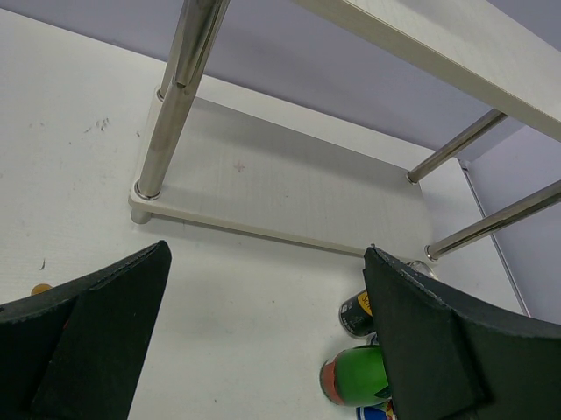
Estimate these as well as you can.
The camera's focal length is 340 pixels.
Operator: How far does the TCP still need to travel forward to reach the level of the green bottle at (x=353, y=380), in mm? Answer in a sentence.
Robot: The remaining forward travel before the fingers are even with the green bottle at (x=353, y=380) is 21 millimeters.
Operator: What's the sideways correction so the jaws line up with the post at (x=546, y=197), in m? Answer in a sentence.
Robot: To be in line with the post at (x=546, y=197), the fingertips should slide 0.341 meters to the right.
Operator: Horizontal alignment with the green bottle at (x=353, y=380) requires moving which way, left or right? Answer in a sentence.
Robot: In this image, the green bottle at (x=353, y=380) sits on the gripper's right.
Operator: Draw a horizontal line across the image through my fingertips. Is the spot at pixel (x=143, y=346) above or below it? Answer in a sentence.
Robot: The spot at pixel (x=143, y=346) appears below the fingertips in the image.
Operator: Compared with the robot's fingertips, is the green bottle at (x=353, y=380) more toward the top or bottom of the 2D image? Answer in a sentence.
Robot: The green bottle at (x=353, y=380) is closer to the bottom edge than the robot's fingertips.
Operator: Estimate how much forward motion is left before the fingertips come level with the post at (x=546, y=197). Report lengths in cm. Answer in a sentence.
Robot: The post at (x=546, y=197) lies ahead of the gripper tips, along the gripper axis, by 21.1 centimeters.
